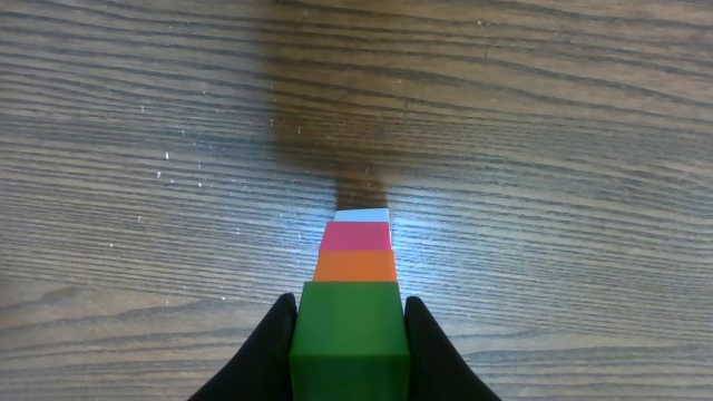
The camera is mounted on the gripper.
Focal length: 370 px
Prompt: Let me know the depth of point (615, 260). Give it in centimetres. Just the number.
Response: 17.8

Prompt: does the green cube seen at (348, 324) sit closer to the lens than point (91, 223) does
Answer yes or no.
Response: yes

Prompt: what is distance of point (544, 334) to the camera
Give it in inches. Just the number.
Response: 7.7

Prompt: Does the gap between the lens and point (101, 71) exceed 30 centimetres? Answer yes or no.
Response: no

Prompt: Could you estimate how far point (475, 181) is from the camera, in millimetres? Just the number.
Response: 169

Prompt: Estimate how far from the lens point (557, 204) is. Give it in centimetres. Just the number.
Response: 17.1

